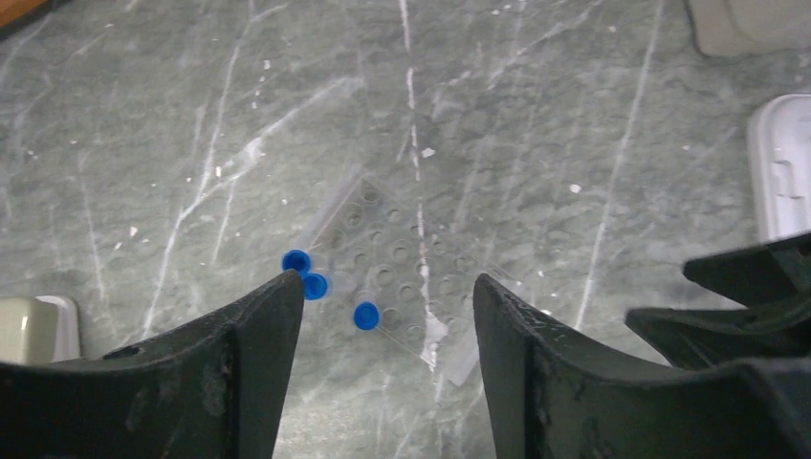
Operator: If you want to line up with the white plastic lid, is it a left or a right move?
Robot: right
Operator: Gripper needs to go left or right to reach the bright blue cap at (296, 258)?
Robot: left
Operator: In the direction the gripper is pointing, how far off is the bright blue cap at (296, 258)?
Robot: approx. 3.6 cm
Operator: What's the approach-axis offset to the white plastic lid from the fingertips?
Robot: approx. 18.5 cm
